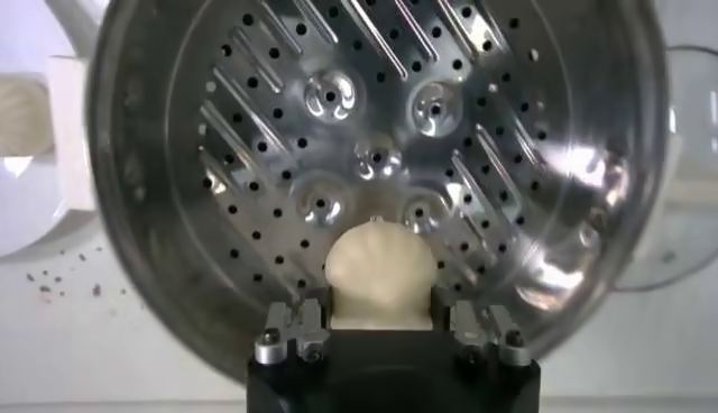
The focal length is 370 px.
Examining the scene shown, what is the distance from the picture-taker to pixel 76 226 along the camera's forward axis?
0.398 meters

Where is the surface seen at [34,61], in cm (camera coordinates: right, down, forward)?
(-31.2, -13.9, 34.6)

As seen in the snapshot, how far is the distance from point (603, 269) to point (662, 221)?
0.324 metres

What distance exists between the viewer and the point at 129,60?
0.185 metres

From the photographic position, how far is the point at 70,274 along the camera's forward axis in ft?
1.354

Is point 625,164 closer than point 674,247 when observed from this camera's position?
Yes

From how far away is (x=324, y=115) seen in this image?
0.806ft

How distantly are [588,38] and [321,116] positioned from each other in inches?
6.64

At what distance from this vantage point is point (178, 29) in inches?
8.22

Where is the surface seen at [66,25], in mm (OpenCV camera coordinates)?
(-281, -173, 346)

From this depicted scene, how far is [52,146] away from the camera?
0.370 metres

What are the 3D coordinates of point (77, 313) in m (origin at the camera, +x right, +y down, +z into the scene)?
(-0.333, 0.123, 0.425)

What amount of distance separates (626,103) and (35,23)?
478mm

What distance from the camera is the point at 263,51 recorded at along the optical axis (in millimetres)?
234

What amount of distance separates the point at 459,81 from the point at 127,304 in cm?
43.2

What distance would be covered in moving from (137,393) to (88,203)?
370mm

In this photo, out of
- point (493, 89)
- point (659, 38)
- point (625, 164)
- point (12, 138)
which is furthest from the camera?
point (12, 138)

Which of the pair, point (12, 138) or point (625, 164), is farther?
point (12, 138)

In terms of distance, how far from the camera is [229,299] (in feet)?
0.816

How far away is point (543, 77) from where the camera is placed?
0.251 metres

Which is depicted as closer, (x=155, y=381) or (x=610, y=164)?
(x=610, y=164)

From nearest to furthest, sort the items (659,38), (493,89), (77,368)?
(659,38), (493,89), (77,368)
